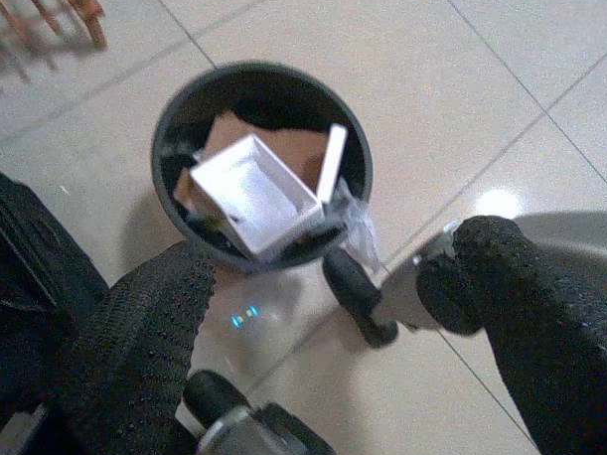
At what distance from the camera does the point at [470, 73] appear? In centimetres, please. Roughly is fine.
approx. 80 centimetres
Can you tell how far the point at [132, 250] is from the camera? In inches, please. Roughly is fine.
approx. 24 inches
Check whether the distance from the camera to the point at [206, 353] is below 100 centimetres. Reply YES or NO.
YES
